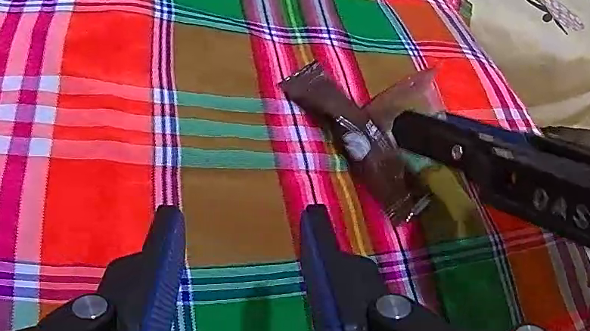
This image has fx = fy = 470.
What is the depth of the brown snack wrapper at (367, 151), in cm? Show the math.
True span ≈ 9.1 cm
Opposite edges: (299, 71), (418, 211)
Span in pixels = √((418 - 299)² + (211 - 71)²) = 184 px
Distance = focal length · true span / span in pixels = 470 · 9.1 / 184 = 23.2 cm
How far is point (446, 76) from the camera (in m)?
0.278
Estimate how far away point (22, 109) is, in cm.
17.3
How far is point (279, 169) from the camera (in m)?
0.197
